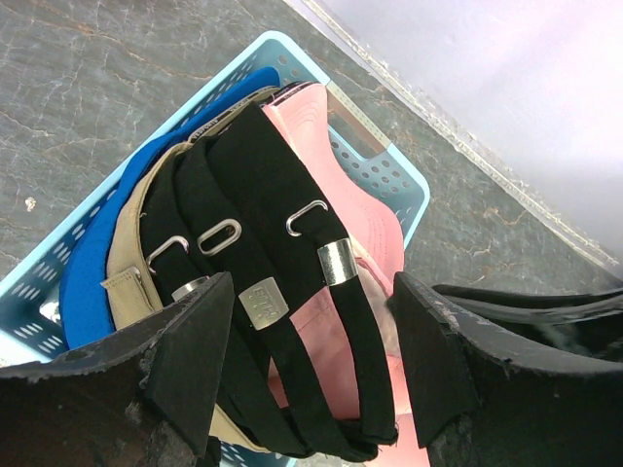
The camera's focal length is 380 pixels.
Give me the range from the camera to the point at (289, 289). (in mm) 190 mm or so.
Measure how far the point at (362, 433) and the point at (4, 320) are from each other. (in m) Close to 0.200 m.
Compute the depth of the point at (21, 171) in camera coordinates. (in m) About 0.280 m from the camera.
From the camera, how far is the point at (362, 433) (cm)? Roughly 18.5 cm from the viewpoint.
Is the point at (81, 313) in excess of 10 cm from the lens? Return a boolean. True
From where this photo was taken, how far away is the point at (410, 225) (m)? Its depth is about 0.351 m.
